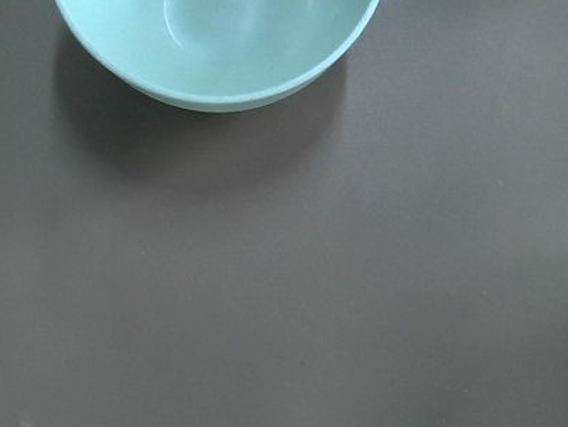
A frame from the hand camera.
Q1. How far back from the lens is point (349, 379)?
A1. 29 cm.

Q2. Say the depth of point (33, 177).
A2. 30 cm.

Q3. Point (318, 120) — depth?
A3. 31 cm.

